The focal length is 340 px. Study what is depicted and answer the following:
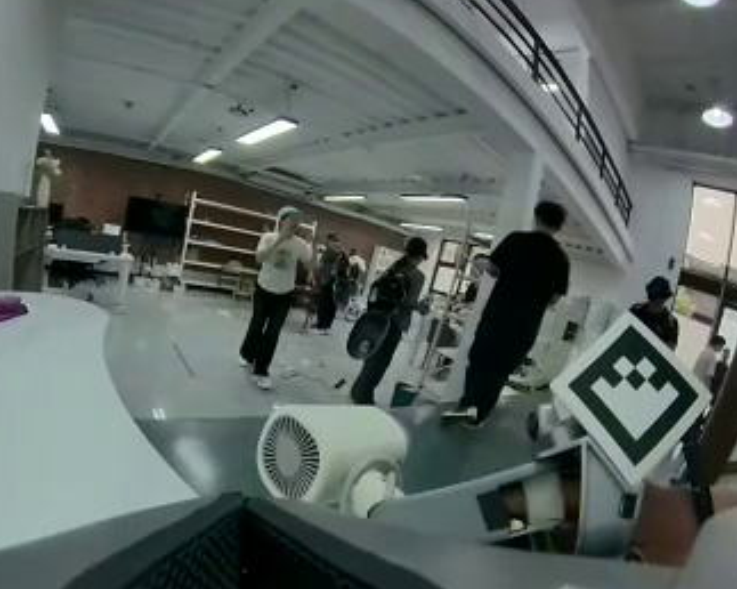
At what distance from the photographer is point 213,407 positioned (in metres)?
2.273

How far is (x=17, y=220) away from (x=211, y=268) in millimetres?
4787

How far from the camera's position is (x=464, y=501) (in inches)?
6.71

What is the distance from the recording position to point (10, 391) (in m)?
0.270

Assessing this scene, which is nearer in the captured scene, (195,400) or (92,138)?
(195,400)

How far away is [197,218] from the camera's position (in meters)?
5.144

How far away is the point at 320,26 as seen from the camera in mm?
2210

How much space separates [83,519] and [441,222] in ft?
19.486

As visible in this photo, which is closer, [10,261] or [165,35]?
[10,261]

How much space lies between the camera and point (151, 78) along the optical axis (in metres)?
2.873

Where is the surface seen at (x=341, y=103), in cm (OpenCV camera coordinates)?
(-18.1, -199.2, 348.5)

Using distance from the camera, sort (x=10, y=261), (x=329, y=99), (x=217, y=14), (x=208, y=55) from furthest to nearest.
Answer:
1. (x=329, y=99)
2. (x=208, y=55)
3. (x=217, y=14)
4. (x=10, y=261)

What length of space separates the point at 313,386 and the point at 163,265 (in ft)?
12.436

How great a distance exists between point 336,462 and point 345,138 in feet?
15.319

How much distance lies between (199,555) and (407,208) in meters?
5.879

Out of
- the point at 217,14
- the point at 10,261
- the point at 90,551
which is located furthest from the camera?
the point at 217,14

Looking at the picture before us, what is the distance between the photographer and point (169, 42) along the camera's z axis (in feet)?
7.541

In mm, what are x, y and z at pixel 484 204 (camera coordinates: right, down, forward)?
(1776, -1336, 5416)

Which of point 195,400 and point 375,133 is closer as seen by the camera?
point 195,400

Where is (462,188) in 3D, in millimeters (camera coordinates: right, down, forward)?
(1396, -1522, 5221)

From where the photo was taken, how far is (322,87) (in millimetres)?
3167

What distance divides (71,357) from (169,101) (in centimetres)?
432.9

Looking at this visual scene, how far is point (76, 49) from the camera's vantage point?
2.094 m
